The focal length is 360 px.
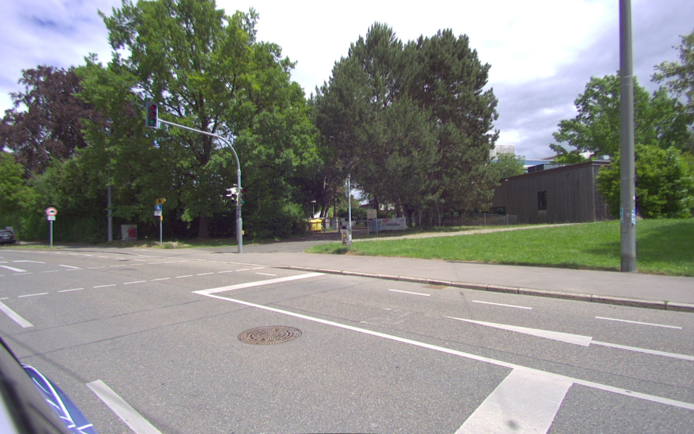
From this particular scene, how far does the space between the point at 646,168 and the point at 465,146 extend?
1048 centimetres

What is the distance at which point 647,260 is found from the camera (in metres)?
10.1

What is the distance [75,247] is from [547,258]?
32623 mm

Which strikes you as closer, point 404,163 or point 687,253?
point 687,253

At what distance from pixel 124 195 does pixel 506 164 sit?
2224 inches

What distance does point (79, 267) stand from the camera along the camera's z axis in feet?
45.2

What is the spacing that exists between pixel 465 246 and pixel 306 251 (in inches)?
286

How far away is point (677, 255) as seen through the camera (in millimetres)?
10573

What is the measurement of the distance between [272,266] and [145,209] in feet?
57.2

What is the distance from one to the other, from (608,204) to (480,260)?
2245 cm

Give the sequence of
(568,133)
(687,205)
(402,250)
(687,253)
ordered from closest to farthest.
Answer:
(687,253) → (402,250) → (687,205) → (568,133)

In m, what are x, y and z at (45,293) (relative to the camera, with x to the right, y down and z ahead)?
(-6.78, 1.73, 8.24)

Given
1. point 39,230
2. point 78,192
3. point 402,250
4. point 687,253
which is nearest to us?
point 687,253

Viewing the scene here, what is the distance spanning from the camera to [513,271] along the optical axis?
9.97 m

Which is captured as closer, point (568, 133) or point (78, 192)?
point (78, 192)

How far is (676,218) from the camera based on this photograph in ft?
61.7

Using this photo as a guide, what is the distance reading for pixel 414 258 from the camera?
1326 cm

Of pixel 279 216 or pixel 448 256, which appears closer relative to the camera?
pixel 448 256

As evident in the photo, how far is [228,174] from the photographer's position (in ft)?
94.0

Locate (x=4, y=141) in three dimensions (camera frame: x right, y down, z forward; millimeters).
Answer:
(-33687, -7247, 36066)

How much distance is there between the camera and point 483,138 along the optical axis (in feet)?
87.4

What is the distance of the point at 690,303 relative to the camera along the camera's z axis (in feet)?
20.2

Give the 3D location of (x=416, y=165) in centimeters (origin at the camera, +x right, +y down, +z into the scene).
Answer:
(511, -334, 2454)
